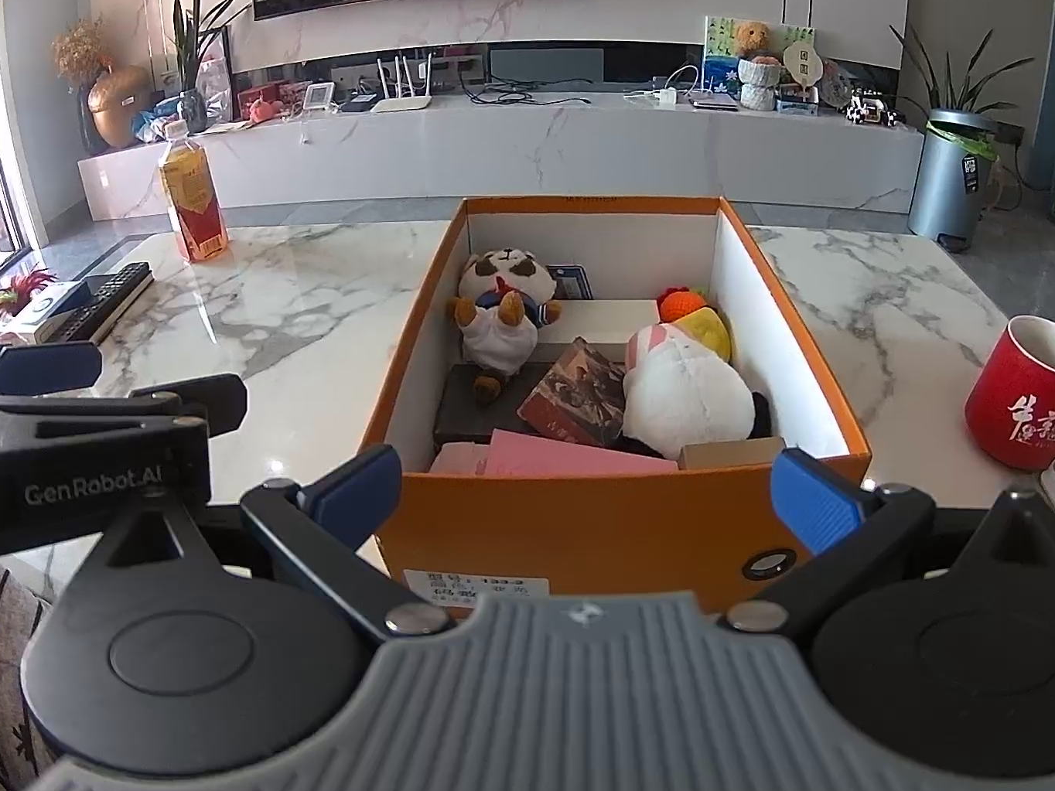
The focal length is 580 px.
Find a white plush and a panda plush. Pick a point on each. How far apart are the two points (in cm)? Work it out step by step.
White plush: pixel (684, 387), depth ≈ 32.3 cm
Panda plush: pixel (506, 295), depth ≈ 35.1 cm
Difference in the image plane ≈ 11.6 cm
Depth difference = 35.1 - 32.3 = 2.8 cm
Straight-line distance = √(difference in the image plane² + depth difference²) = √(11.6² + 2.8²) = 11.9 cm
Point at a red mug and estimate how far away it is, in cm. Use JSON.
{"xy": [1036, 396], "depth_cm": 30.5}
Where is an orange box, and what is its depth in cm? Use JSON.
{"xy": [599, 526], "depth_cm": 22.3}
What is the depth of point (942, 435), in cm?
37.7
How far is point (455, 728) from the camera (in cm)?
3.9
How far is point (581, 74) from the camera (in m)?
1.917
